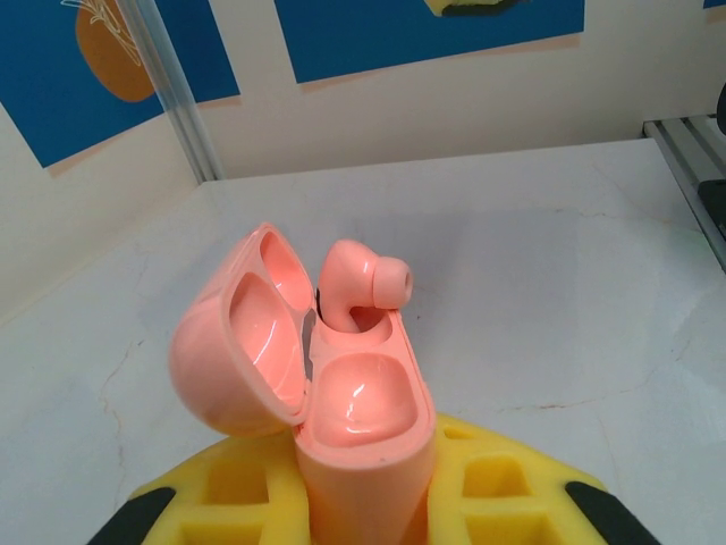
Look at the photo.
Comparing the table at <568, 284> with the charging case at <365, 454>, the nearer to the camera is the charging case.
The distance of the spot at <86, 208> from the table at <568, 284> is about 64.2 cm.
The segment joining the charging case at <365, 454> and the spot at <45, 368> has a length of 47.2 cm.
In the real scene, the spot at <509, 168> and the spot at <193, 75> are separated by 55.9 cm, point to point.
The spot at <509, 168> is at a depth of 56.0 cm.
